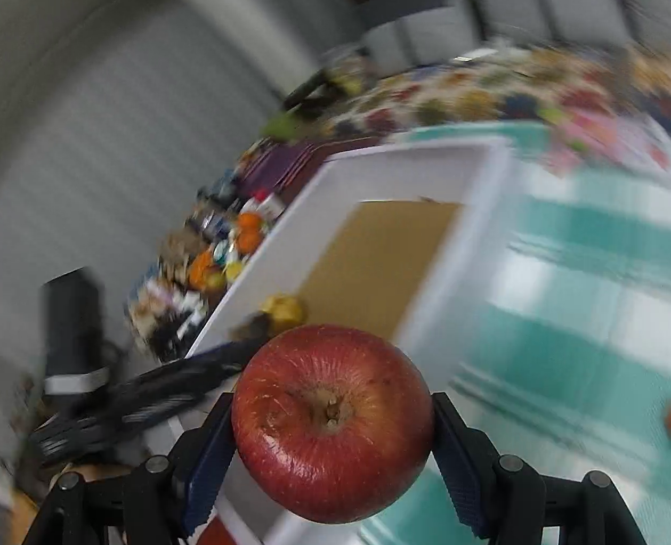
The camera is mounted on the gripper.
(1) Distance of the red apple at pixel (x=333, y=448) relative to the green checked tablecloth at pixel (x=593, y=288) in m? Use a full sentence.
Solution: The distance from the green checked tablecloth at pixel (x=593, y=288) to the red apple at pixel (x=333, y=448) is 0.32 meters.
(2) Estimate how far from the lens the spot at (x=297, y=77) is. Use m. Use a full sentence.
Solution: The spot at (x=297, y=77) sits 1.56 meters from the camera.
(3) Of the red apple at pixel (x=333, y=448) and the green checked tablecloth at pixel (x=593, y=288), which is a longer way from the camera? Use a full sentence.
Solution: Seen from the camera, of the red apple at pixel (x=333, y=448) and the green checked tablecloth at pixel (x=593, y=288) the further one is the green checked tablecloth.
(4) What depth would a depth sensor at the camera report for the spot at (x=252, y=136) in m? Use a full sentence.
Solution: The spot at (x=252, y=136) is at a depth of 2.84 meters.
